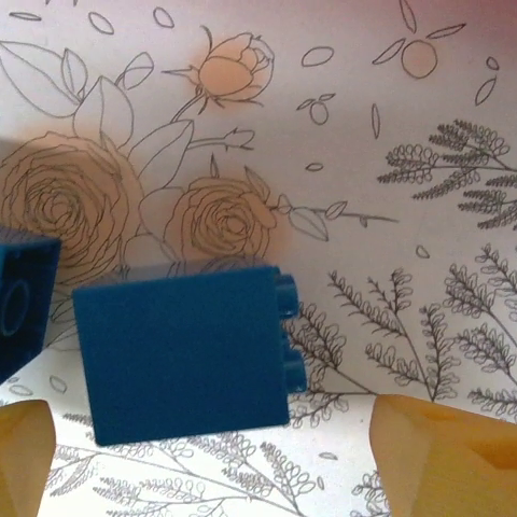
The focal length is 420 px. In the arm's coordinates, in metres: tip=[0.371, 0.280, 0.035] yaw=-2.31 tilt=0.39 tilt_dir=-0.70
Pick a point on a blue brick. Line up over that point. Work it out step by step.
Blue brick: at (178, 350)
Spot straight below the gripper: (213, 418)
Error right in the picture ≈ -0.006 m
Error up in the picture ≈ 0.019 m
Picture right, in the arm's axes = (cos(yaw), sin(yaw)) = (cos(-2.31), sin(-2.31)) = (-0.674, -0.739)
Picture up, in the arm's axes = (-sin(yaw), cos(yaw)) = (0.739, -0.674)
Move = error right * picture right + error up * picture up = -0.006 * (-0.674, -0.739) + 0.019 * (0.739, -0.674) = (0.018, -0.008) m
Target = tip + move = (0.371, 0.280) + (0.018, -0.008) = (0.389, 0.272) m
Distance to move = sqrt(0.018^2 + (-0.008)^2) = 0.01970 m
Lined up already (within 0.02 m)? 0.01970 < 0.02, so yes
